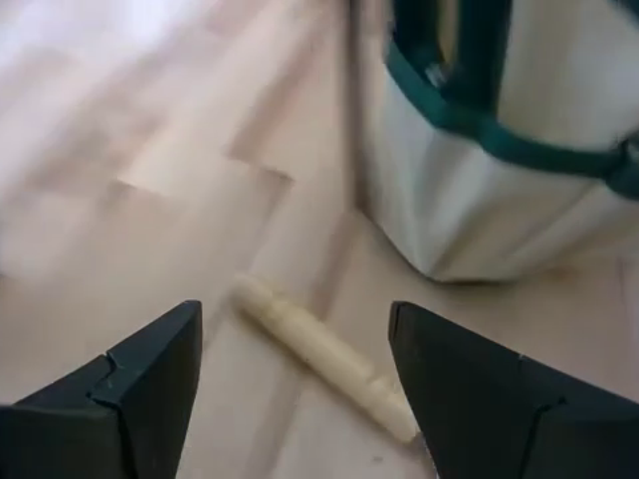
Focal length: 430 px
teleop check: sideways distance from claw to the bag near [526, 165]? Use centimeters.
7.5 centimeters to the right.
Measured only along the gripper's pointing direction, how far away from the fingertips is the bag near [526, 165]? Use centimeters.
Approximately 4.1 centimeters.
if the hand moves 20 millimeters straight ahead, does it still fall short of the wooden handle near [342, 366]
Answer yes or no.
Yes.
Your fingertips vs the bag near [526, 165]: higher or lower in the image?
Lower.
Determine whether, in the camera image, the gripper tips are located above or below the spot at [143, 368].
Above.
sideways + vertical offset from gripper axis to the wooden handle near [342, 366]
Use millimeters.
24 millimeters to the right, then 52 millimeters down.
